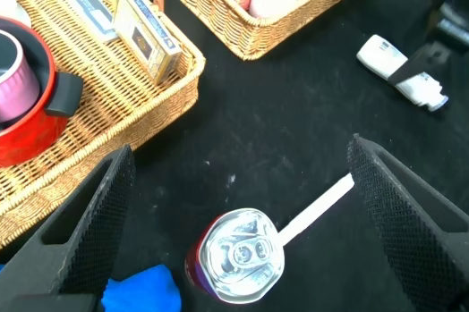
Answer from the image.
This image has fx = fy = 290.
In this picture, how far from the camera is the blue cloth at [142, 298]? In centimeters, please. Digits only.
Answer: 24.5
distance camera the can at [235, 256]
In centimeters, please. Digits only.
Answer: 17.0
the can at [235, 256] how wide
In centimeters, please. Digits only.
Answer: 5.1
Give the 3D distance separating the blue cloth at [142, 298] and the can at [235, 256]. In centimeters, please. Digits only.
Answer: 12.2
